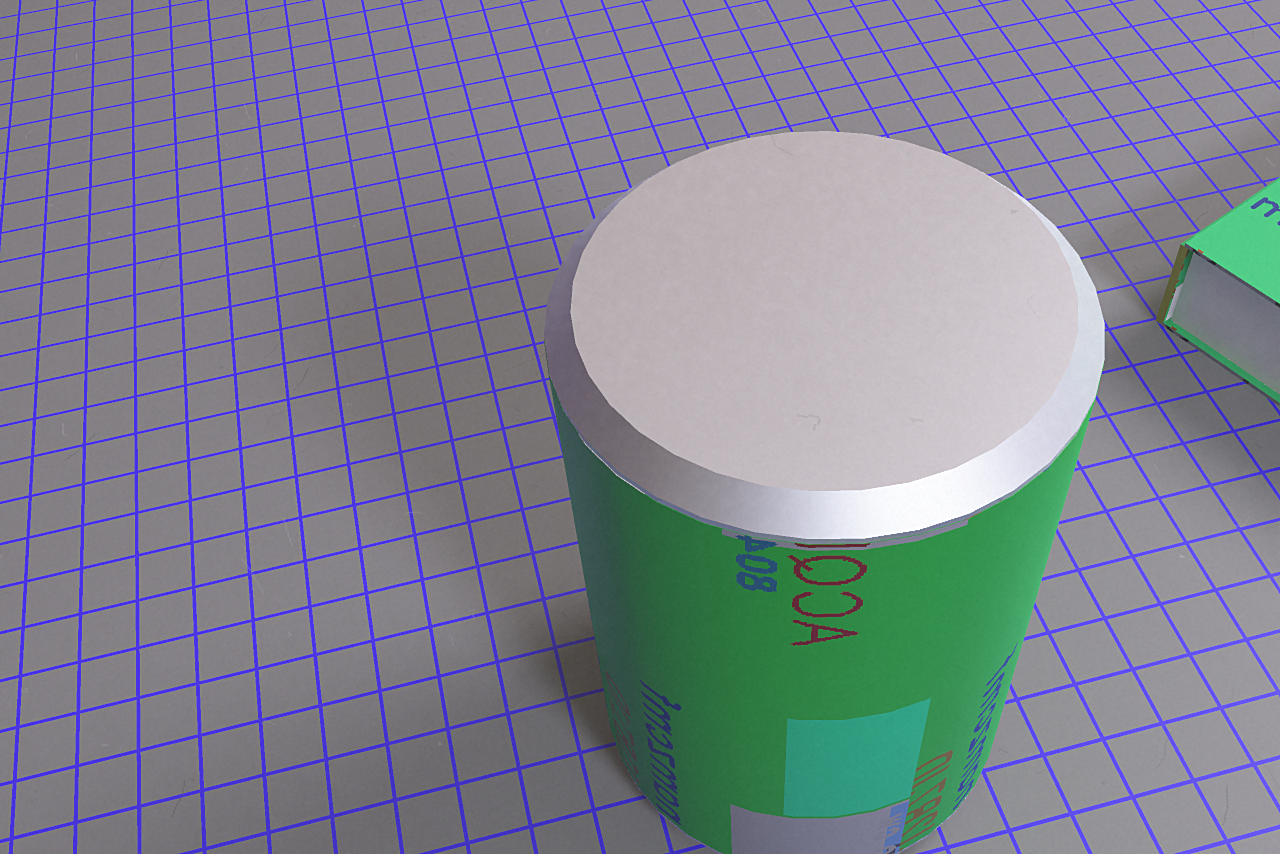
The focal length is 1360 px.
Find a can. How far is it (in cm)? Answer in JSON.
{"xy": [816, 476], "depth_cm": 16.0}
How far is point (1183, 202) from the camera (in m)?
0.345
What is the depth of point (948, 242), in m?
0.183
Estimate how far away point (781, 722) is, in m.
0.195
